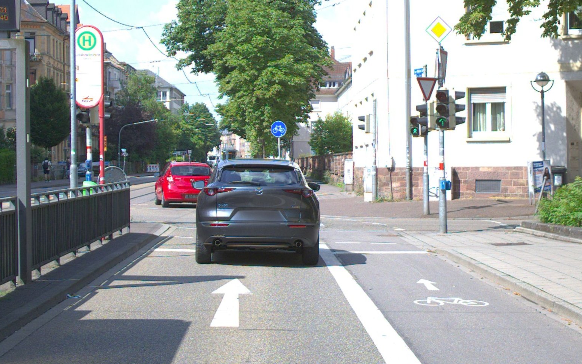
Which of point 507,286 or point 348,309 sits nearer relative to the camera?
point 348,309

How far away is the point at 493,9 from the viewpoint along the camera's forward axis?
33.4 m

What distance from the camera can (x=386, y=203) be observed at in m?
40.4

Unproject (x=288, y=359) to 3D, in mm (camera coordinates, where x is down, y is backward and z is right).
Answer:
(1329, -9785, -18)

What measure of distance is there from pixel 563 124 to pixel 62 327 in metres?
29.4

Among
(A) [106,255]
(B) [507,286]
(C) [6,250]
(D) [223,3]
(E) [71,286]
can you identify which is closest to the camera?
(C) [6,250]

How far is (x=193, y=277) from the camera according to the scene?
16865 millimetres

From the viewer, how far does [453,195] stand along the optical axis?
3992 cm

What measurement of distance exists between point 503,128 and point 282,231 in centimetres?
2336

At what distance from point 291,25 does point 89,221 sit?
5245cm

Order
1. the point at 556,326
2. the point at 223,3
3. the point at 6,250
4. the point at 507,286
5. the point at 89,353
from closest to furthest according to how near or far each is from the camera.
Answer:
the point at 89,353 < the point at 556,326 < the point at 6,250 < the point at 507,286 < the point at 223,3

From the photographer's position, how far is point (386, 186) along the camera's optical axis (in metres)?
41.1

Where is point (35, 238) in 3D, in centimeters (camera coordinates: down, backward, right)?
(62, -1423, -281)

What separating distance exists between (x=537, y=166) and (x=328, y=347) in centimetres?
2982

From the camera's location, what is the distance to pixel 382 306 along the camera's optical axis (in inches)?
532

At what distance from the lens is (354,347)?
10535mm

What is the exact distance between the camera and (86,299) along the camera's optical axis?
552 inches

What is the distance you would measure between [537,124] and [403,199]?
4748mm

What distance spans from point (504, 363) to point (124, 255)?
998cm

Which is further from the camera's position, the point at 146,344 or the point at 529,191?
the point at 529,191

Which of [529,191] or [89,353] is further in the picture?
[529,191]

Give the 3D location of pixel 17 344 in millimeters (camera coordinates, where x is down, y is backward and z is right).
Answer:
(1308, -10516, -2213)

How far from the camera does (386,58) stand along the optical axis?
42107 millimetres
